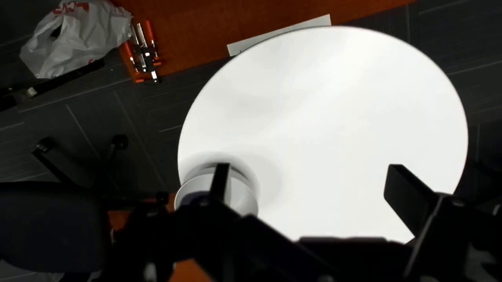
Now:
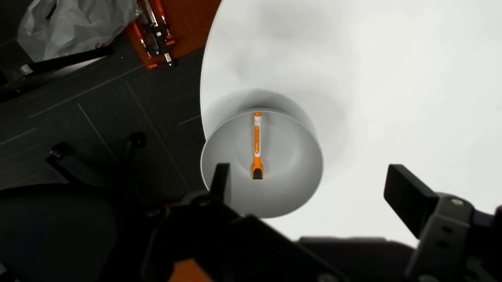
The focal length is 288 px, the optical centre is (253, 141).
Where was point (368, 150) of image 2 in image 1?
[293, 196]
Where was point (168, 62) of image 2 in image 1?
[154, 78]
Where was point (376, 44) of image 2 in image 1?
[300, 132]
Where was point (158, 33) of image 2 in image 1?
[147, 54]
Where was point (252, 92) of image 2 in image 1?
[214, 153]
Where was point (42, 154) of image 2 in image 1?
[28, 145]
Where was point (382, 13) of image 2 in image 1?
[303, 115]
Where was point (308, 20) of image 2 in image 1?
[254, 114]
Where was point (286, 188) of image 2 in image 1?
hidden
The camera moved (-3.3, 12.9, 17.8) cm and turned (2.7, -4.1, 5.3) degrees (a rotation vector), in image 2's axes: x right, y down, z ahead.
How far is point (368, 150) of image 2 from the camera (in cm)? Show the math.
In image 1: (293, 196)
Lens distortion: small
Without the rotation = (293, 196) rotated by (-2.7, 4.1, -5.3) degrees = (320, 206)
Shift in y = 206 - 150 = 56 px
Pixels from centre = 206 - 141 = 65 px
Depth = (focal length * move down - pixels from centre * move ahead) / shift = (288 * 12.9 - 65 * 17.8) / 56 = (3715.2 - 1157) / 56 = 2558.2 / 56 = 45.7 cm
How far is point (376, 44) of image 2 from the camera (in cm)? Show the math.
In image 1: (300, 132)
Lens distortion: small
Without the rotation = (300, 132) rotated by (-2.7, 4.1, -5.3) degrees = (321, 140)
Shift in y = 140 - 44 = 96 px
Pixels from centre = 140 - 141 = -1 px
Depth = (focal length * move down - pixels from centre * move ahead) / shift = (288 * 12.9 - (-1) * 17.8) / 96 = (3715.2 - (-17.8)) / 96 = 3733 / 96 = 38.9 cm
